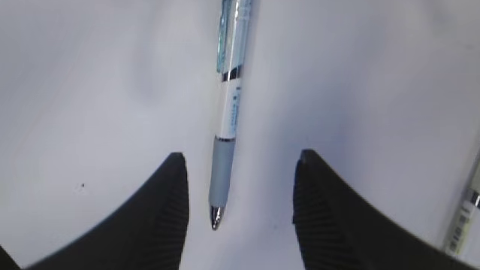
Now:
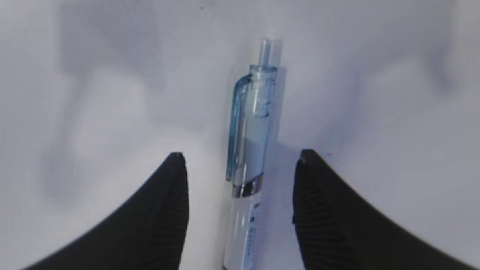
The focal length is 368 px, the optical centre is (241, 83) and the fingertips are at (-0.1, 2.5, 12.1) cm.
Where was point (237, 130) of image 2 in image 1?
[225, 34]
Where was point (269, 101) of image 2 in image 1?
[247, 8]
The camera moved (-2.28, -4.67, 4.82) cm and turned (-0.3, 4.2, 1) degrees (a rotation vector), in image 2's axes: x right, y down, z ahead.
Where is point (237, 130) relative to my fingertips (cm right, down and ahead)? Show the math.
Same point in image 1: (225, 34)
Lens distortion: small
Without the rotation = (225, 34) rotated by (0.3, -4.2, -1) degrees = (197, 32)
Shift in y = 32 - 130 = -98 px
Pixels from centre = 32 - 83 = -51 px
Depth = (focal length * move down - pixels from centre * move ahead) / shift = (368 * (-4.67) - (-51) * 4.82) / (-98) = (-1718.56 - (-245.82)) / (-98) = -1472.74 / (-98) = 15.0 cm
Right of the camera = (x - centre x) * depth / focal length = (237 - 241) * 15.0 / 368 = -0.2 cm
Down from the camera = (y - centre y) * depth / focal length = (130 - 83) * 15.0 / 368 = 1.9 cm
From the fingertips = (right, down, depth) - fingertips = (-0.2, 1.9, 15.0) - (-0.1, 2.5, 12.1) = (-0.1, -0.6, 2.9) cm
Between the fingers? no
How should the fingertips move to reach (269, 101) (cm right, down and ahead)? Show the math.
Same point in image 1: (247, 8)
Lens distortion: small
Without the rotation = (247, 8) rotated by (0.3, -4.2, -1) degrees = (219, 6)
Shift in y = 6 - 101 = -95 px
Pixels from centre = 6 - 83 = -77 px
Depth = (focal length * move down - pixels from centre * move ahead) / shift = (368 * (-4.67) - (-77) * 4.82) / (-95) = (-1718.56 - (-371.14)) / (-95) = -1347.42 / (-95) = 14.2 cm
Right of the camera = (x - centre x) * depth / focal length = (269 - 241) * 14.2 / 368 = 1.1 cm
Down from the camera = (y - centre y) * depth / focal length = (101 - 83) * 14.2 / 368 = 0.7 cm
From the fingertips = (right, down, depth) - fingertips = (1.1, 0.7, 14.2) - (-0.1, 2.5, 12.1) = (1.2, -1.8, 2.1) cm
Between the fingers? no
